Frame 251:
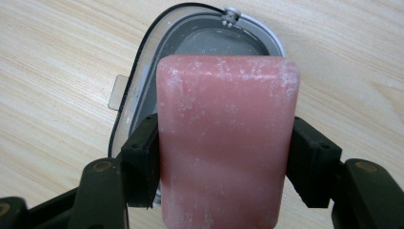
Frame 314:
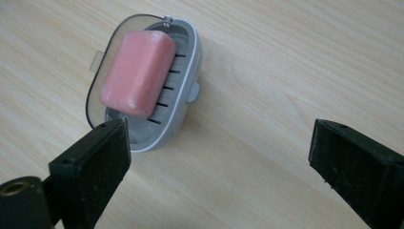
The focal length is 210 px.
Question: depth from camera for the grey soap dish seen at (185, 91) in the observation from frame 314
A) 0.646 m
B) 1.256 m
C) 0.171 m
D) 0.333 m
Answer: C) 0.171 m

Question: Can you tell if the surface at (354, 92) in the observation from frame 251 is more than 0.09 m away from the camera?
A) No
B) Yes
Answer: B) Yes

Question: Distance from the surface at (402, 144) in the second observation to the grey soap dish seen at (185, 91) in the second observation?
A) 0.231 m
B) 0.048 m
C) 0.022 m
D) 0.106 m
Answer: A) 0.231 m

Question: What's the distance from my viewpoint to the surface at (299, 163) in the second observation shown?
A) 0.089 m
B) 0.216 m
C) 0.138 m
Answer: B) 0.216 m

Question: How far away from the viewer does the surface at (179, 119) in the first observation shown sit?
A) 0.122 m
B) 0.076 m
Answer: B) 0.076 m

